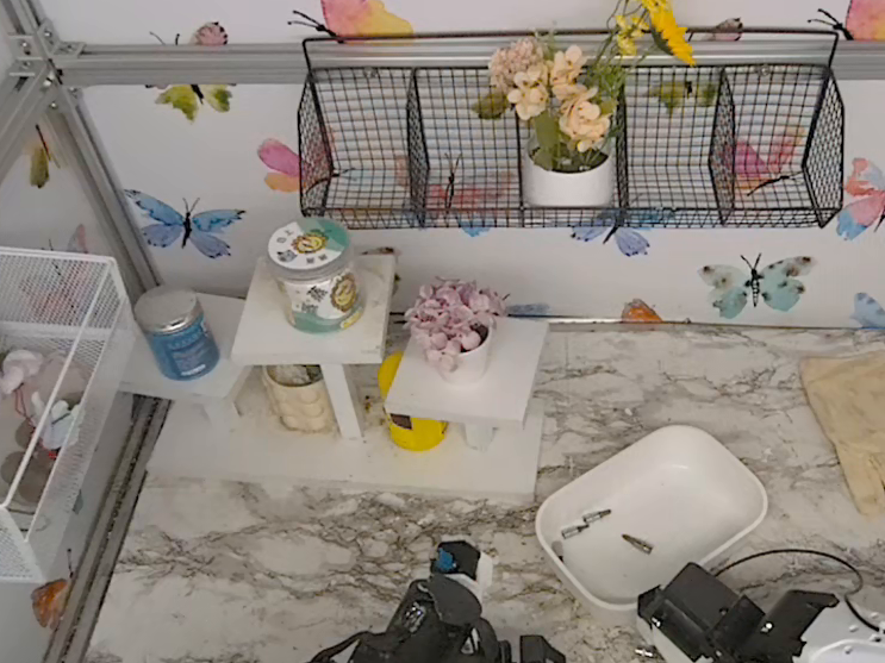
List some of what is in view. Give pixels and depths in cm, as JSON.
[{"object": "blue can", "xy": [182, 345], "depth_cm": 92.2}, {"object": "white tiered wooden shelf", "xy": [357, 410], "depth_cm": 107.0}, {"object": "white pot pink flowers", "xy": [453, 320], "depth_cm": 88.6}, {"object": "yellow plastic bottle", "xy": [413, 435], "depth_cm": 105.5}, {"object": "cream bubble pot with succulent", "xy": [298, 389], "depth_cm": 104.7}, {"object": "green lidded jar", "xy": [321, 289], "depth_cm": 86.6}]
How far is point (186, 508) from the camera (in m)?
1.060
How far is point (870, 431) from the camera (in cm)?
111.1
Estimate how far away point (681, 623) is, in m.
0.729
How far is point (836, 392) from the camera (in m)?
1.158
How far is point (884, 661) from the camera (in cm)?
57.3
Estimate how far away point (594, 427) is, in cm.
112.9
